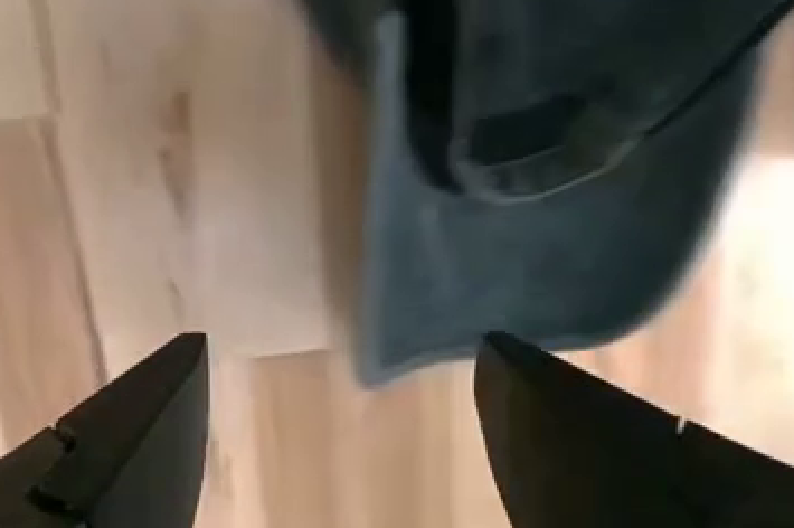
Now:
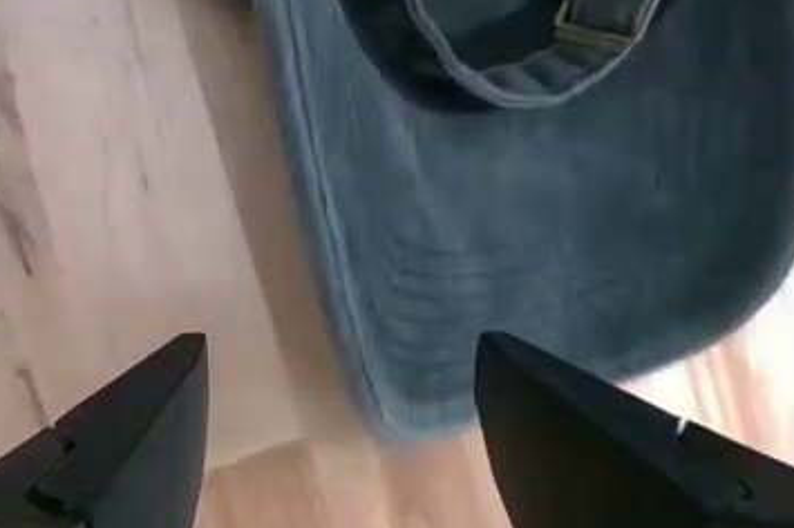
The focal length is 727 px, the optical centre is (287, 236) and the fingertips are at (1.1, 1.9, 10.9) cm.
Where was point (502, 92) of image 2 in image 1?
[500, 197]
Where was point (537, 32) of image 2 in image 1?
[548, 137]
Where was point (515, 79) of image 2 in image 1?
[516, 181]
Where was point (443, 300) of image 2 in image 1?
[428, 308]
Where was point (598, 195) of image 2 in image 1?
[549, 252]
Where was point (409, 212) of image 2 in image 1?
[422, 264]
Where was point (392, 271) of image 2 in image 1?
[400, 297]
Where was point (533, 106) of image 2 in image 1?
[519, 201]
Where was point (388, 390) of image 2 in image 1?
[375, 361]
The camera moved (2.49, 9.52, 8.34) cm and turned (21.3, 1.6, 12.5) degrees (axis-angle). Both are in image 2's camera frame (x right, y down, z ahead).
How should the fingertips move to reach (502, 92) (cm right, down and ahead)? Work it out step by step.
In image 1: (500, 197)
Lens distortion: small
Without the rotation = (500, 197) rotated by (-21.3, -1.6, -12.5) degrees = (502, 426)
Parallax in y = 426 - 92 = 334 px
Pixels from centre = 426 - 236 = 190 px
Depth = (focal length × move down - pixels from centre × move ahead) / parallax = (727 × 9.52 - 190 × 8.34) / 334 = (6921.04 - 1584.6) / 334 = 5336.44 / 334 = 16.0 cm
Right of the camera = (x - centre x) × depth / focal length = (502 - 287) × 16.0 / 727 = 4.7 cm
Down from the camera = (y - centre y) × depth / focal length = (92 - 236) × 16.0 / 727 = -3.2 cm
Offset = (right, down, depth) - fingertips = (4.7, -3.2, 16.0) - (1.1, 1.9, 10.9) = (3.6, -5.1, 5.1) cm
Would the fingertips close on that exact spot? no
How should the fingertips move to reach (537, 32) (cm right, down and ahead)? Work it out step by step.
In image 1: (548, 137)
Lens distortion: small
Without the rotation = (548, 137) rotated by (-21.3, -1.6, -12.5) degrees = (529, 356)
Parallax in y = 356 - 32 = 324 px
Pixels from centre = 356 - 236 = 120 px
Depth = (focal length × move down - pixels from centre × move ahead) / parallax = (727 × 9.52 - 120 × 8.34) / 324 = (6921.04 - 1000.8) / 324 = 5920.24 / 324 = 18.3 cm
Right of the camera = (x - centre x) × depth / focal length = (537 - 287) × 18.3 / 727 = 6.3 cm
Down from the camera = (y - centre y) × depth / focal length = (32 - 236) × 18.3 / 727 = -5.1 cm
Offset = (right, down, depth) - fingertips = (6.3, -5.1, 18.3) - (1.1, 1.9, 10.9) = (5.2, -7.0, 7.4) cm
Would the fingertips close on that exact spot? no
